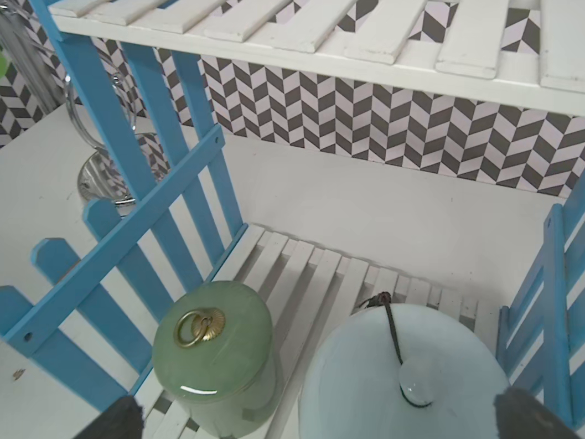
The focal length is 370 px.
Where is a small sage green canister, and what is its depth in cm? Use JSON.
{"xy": [216, 359], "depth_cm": 24.1}
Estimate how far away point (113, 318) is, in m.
0.283
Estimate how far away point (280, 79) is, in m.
0.486
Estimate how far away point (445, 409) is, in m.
0.181
